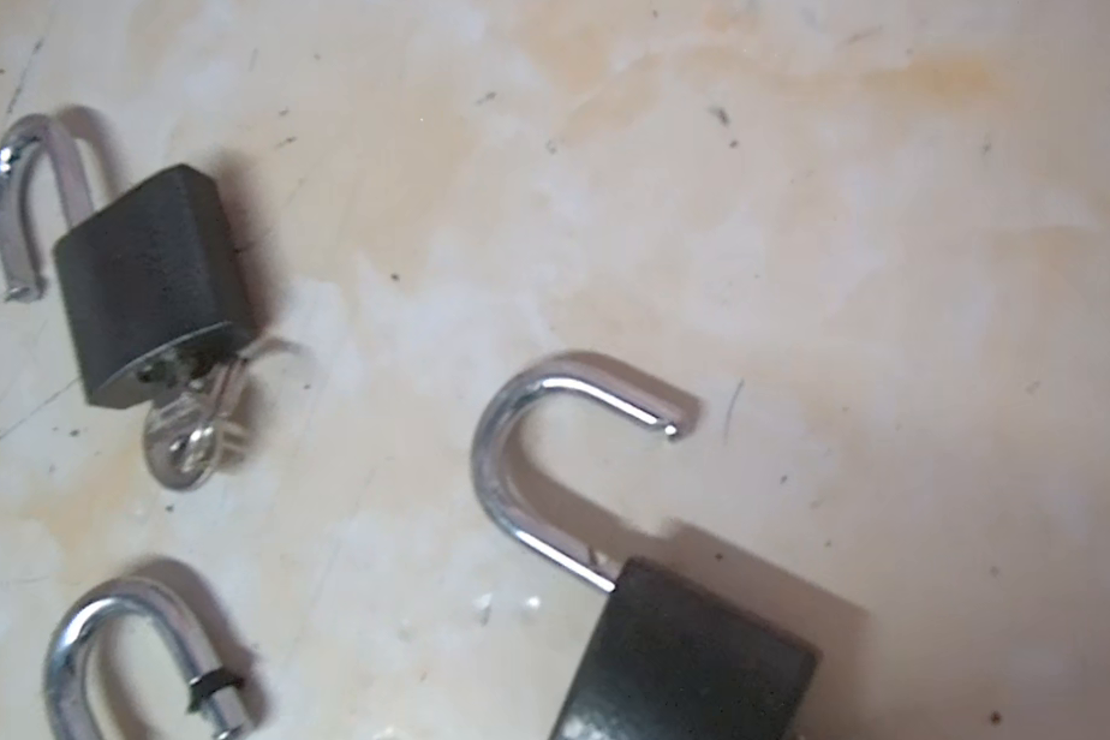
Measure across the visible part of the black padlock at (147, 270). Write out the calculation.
Actual size ≈ 3.3 cm
Opposite edges: (69, 332), (223, 211)
Size in the image = √((223 - 69)² + (332 - 211)²) = 196 px
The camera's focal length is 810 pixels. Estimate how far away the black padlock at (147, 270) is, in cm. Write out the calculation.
Depth = focal length × actual size / size in the image = 810 × 3.3 / 196 = 13.6 cm
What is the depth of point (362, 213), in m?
0.135
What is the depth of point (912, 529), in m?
0.106
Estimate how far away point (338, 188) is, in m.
0.136
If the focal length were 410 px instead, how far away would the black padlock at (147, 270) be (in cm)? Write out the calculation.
Depth = focal length × actual size / size in the image = 410 × 3.3 / 196 = 6.9 cm
